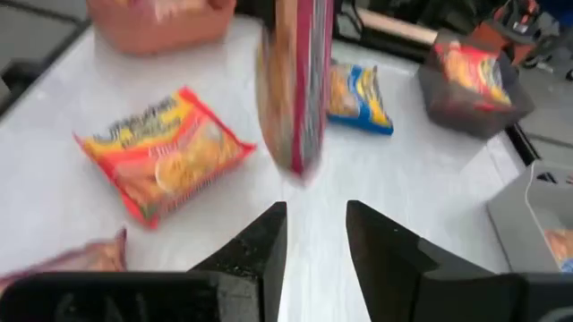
Between the packet seen at <295, 98> and point <545, 116>, the one closer to the camera is the packet seen at <295, 98>.
The image puts point <145, 183> at a depth of 25.8cm.
The direct distance between point <551, 121> and the packet seen at <295, 98> works out to 306.1cm.
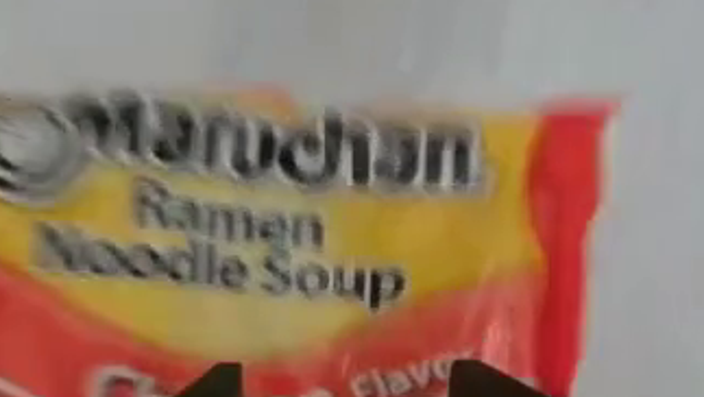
The image puts the orange chicken packet seen at <253, 310> at a depth of 13.8cm.
The direct distance between the orange chicken packet seen at <253, 310> and point <1, 321> works out to 5.0cm.
